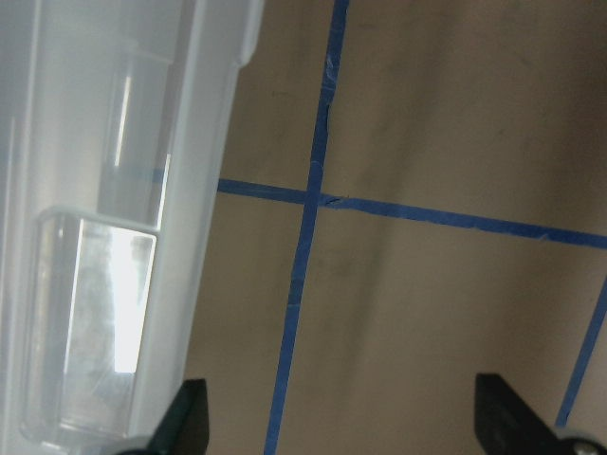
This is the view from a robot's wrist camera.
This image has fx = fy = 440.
How far does the camera sit from the surface at (x=505, y=129) (mm)? A rough figure will do.
309 mm
For my depth test, please say which of the surface at (x=336, y=64) and the surface at (x=528, y=377) is the farther object.
the surface at (x=528, y=377)
Please tell me the depth of the surface at (x=453, y=246) as seen from the camera. (Unit: mm) A rough figure will do.
329 mm
How far does the surface at (x=502, y=128) lie from the point of view of this shot (mm)? A rough figure will do.
309 mm
